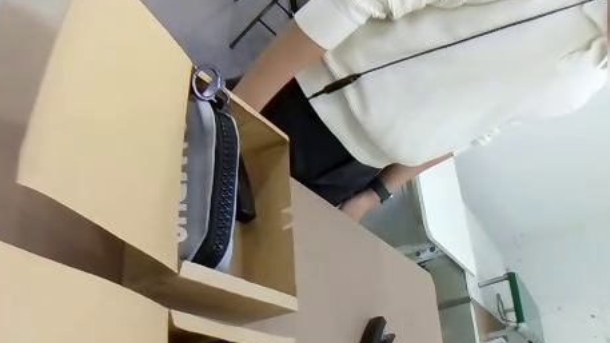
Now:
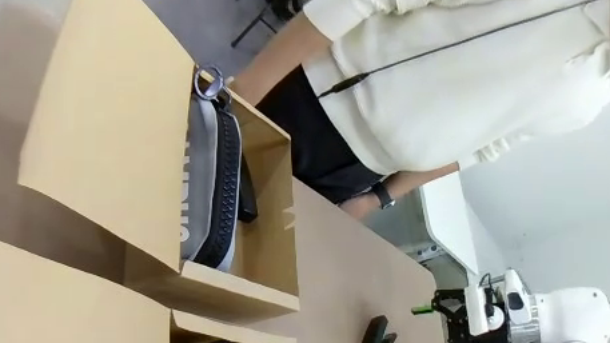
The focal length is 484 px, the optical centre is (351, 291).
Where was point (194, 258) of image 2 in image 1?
[192, 258]
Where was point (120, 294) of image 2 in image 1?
[118, 294]
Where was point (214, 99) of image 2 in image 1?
[212, 99]
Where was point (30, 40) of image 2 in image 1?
[28, 41]
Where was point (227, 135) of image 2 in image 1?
[225, 136]
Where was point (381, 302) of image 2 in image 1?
[379, 303]
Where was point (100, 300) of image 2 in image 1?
[98, 300]
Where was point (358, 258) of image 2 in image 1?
[356, 258]
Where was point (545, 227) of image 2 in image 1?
[543, 228]
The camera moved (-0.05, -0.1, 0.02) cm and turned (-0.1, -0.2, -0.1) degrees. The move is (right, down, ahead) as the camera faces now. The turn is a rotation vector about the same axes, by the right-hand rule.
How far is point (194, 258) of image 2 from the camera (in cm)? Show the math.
Match in image 1: (192, 258)
Lens distortion: too large to triangulate
Depth: about 43.0 cm
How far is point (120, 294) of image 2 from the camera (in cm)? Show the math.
Match in image 1: (118, 294)
Lens distortion: too large to triangulate
Depth: about 31.9 cm
